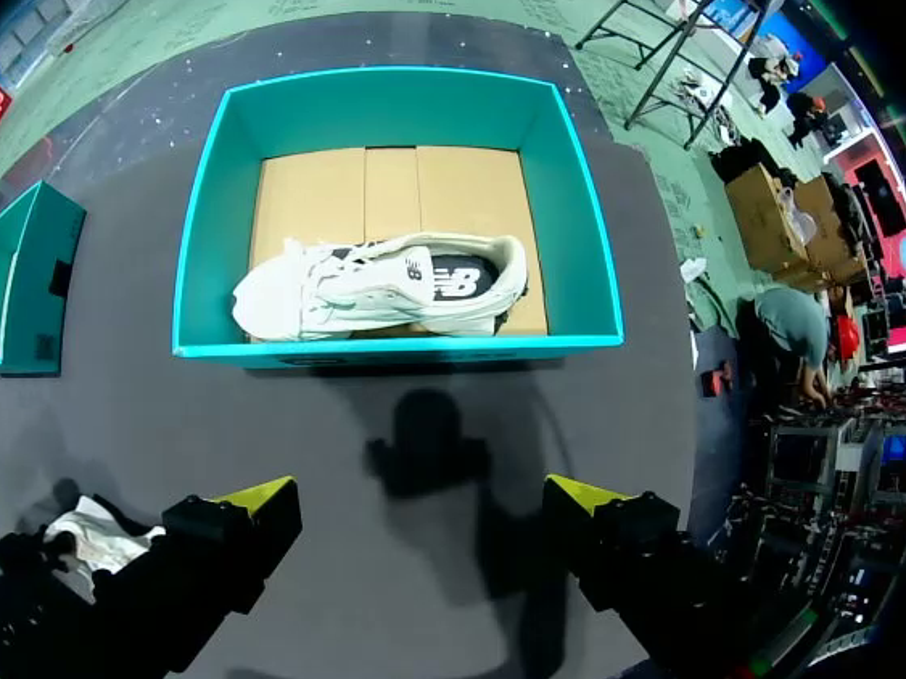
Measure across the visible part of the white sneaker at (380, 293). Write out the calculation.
Physical size: about 7.2 cm
Edge pixels: (379, 243), (381, 326)
Size in pixels = sqrt((381 - 379)^2 + (326 - 243)^2) = 83 px
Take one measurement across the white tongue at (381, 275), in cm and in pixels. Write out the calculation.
Physical size: about 7.7 cm
Edge pixels: (341, 275), (432, 275)
Size in pixels = 432 - 341 = 91 px
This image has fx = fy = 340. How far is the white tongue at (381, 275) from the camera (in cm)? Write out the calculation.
Distance = focal length * physical size / size in pixels = 340 * 7.7 / 91 = 28.8 cm
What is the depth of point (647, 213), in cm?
42.5
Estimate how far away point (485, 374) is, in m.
0.38
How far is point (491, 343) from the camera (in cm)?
23.6
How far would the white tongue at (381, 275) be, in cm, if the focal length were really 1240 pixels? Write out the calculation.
Distance = focal length * physical size / size in pixels = 1240 * 7.7 / 91 = 104.9 cm
